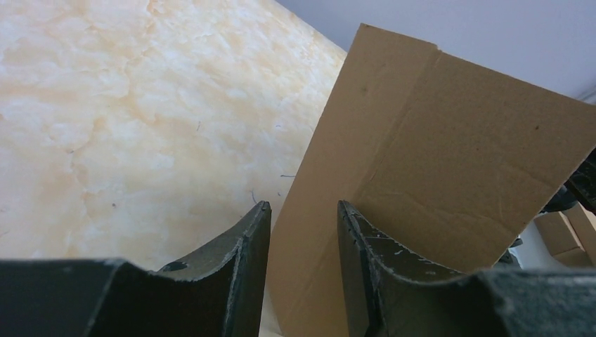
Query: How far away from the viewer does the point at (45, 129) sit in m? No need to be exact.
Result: 0.20 meters
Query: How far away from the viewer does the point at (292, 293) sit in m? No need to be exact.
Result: 0.19 meters
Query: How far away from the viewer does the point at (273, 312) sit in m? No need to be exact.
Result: 0.22 meters
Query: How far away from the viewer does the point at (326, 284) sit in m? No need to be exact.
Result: 0.16 meters
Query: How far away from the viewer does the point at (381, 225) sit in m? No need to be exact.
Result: 0.14 meters
